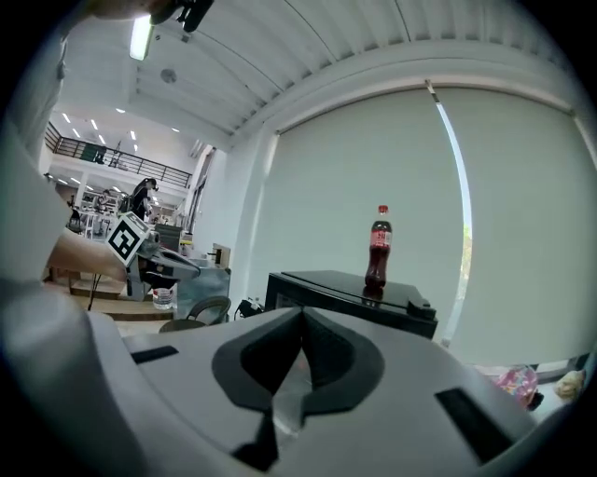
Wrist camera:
Query: Can you tell how far pixel (194, 235) is from the camera?
Options: 583.6 cm | 271.6 cm
Result: 271.6 cm
Query: What distance separates pixel (359, 312) from the camera?
Options: 22.0 cm | 37.3 cm
Result: 22.0 cm
Query: Pixel (287, 299) — depth?
Options: 55.6 cm | 94.2 cm | 32.8 cm | 159.7 cm
Result: 32.8 cm
Query: I want to know how far pixel (402, 154) is from the camera.
Options: 145.8 cm | 72.8 cm
Result: 72.8 cm
Query: camera to pixel (222, 233) longer than camera to pixel (298, 254)?
Options: No | Yes
Result: Yes
Query: Could you check if pixel (338, 244) is closer to the camera than 50 cm?
Options: Yes | No
Result: No
